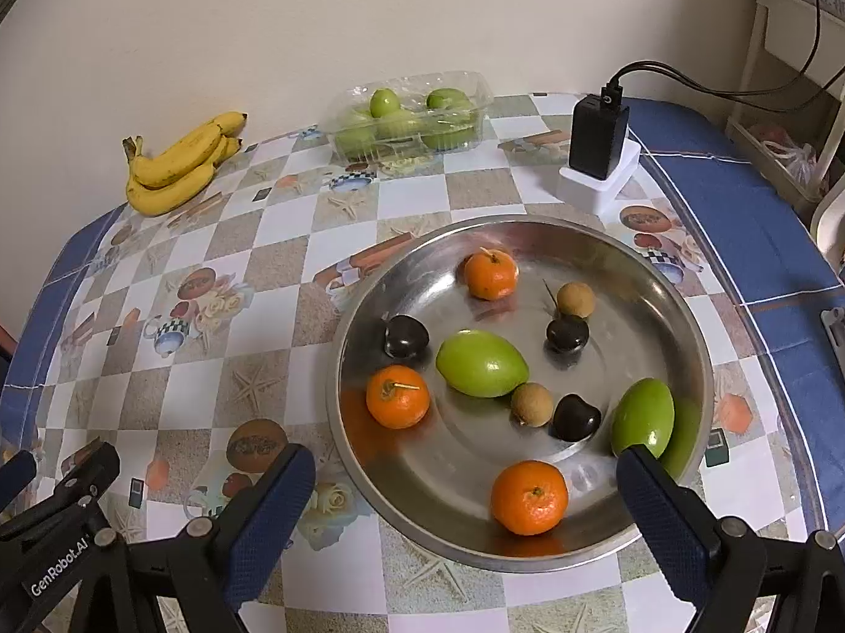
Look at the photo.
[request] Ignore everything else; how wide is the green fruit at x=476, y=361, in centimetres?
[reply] 3.8 centimetres
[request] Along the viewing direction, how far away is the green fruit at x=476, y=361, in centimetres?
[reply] 21.4 centimetres
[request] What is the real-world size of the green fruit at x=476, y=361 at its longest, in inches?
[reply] 2.2 inches
